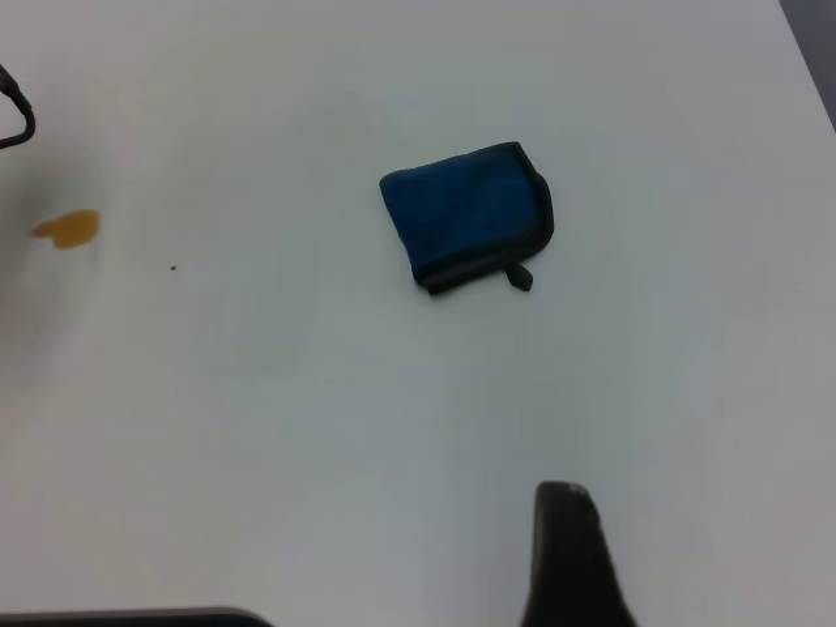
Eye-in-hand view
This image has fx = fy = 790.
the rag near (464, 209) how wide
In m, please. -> 0.113 m
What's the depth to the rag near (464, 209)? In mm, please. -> 574 mm
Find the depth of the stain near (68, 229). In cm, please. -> 60.5 cm
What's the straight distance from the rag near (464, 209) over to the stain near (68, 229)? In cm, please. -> 29.9 cm
